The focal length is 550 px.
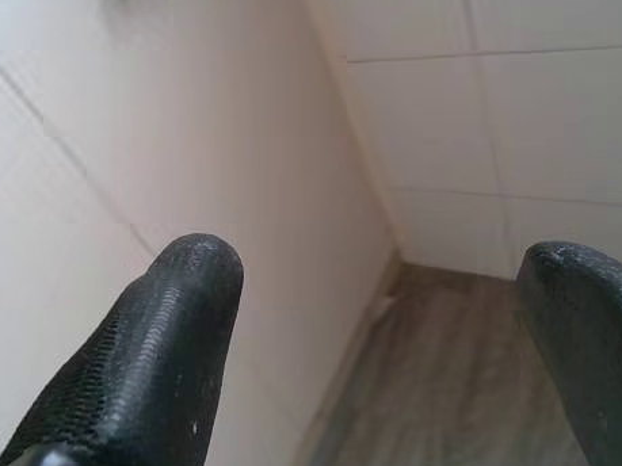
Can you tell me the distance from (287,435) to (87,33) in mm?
650

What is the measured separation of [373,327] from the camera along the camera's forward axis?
1.02 m

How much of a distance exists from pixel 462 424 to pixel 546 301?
838 mm

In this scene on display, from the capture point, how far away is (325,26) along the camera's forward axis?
2.501 feet

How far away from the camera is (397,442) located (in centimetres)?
87.5

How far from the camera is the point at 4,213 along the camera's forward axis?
470 millimetres

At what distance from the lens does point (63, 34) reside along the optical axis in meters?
0.48

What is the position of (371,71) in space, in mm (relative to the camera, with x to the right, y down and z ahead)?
(87, -233, 781)

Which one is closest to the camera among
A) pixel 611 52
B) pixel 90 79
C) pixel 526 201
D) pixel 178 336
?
pixel 178 336

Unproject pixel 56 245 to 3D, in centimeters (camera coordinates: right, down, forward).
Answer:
(-22.7, 1.1, 51.1)

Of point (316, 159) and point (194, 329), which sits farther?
point (316, 159)

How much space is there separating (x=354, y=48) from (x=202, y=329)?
0.74 metres

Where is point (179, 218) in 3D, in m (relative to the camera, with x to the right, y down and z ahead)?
(-0.145, -0.016, 0.623)

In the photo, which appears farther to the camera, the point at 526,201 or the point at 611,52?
the point at 526,201

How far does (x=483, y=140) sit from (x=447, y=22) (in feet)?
0.64

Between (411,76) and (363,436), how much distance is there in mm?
565

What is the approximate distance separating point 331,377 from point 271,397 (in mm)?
159

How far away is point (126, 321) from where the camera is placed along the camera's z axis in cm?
7.1

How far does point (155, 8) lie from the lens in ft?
1.81

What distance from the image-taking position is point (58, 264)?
0.52m

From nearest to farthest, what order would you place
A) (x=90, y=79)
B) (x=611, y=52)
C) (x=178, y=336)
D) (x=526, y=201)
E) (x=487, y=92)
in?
(x=178, y=336)
(x=90, y=79)
(x=611, y=52)
(x=487, y=92)
(x=526, y=201)

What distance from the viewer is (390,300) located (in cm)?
104.0

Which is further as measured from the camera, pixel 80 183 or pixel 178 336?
pixel 80 183
